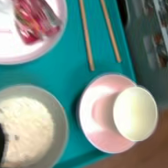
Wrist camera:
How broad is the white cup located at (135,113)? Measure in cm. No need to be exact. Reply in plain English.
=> The width of the white cup located at (135,113) is 7 centimeters.
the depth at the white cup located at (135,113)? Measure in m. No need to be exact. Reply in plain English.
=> In camera coordinates, the white cup located at (135,113) has a depth of 0.34 meters.
